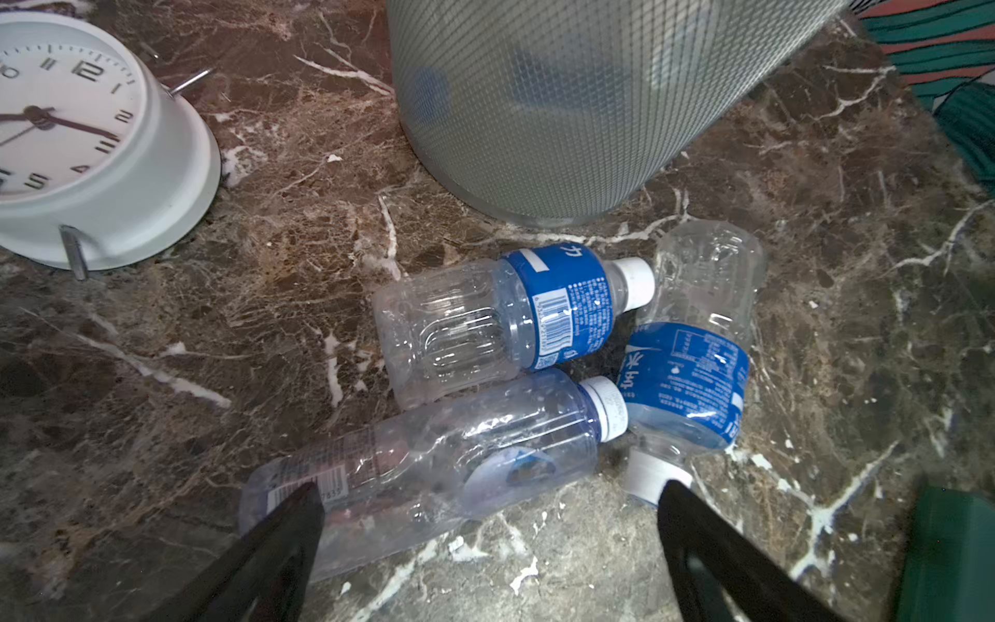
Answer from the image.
[request] Work out the vector from the gripper's fingertips to the barcode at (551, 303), giving x, y, z in centimetres along the camera axes x right, y down, z forward.
[reply] (3.2, -4.9, 7.9)
[request] Could you estimate how far the white clock is from the gripper's fingertips in each direction? Please give signed x, y, z in centimetres, where the axes are x right, y down, z forward.
[reply] (-18.5, -12.0, 7.7)
[request] In centimetres, how far is the blue label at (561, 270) from the fingertips along x, y and z, given camera axes x right, y down, z forward? Positive values mean it lies in that axis's positive direction from the fingertips.
[reply] (3.9, -6.5, 8.6)
[request] Along the camera's axes (x right, y down, z forward), how many centimetres is the blue-labelled bottle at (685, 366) from the gripper's fingertips in x, in y, and in z? Make each value positive if it lies on that axis's positive side of the fingertips.
[reply] (10.4, -1.8, 8.8)
